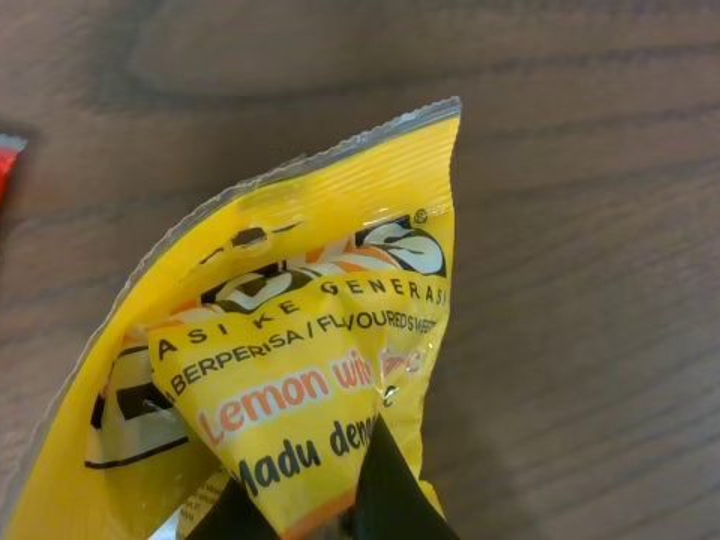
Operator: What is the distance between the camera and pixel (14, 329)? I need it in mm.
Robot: Depth: 119 millimeters.
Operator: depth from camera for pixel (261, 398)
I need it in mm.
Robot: The camera is 74 millimeters from pixel (261, 398).
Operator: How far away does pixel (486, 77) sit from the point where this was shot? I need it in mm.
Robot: Around 138 millimeters.
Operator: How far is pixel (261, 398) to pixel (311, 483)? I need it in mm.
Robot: That's roughly 15 millimeters.
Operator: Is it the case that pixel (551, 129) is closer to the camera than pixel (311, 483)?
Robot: No
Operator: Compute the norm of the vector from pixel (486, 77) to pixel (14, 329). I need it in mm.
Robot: Looks like 144 millimeters.
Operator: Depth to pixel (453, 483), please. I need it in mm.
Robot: About 134 millimeters.
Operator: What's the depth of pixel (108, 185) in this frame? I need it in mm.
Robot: It's roughly 123 millimeters from the lens.
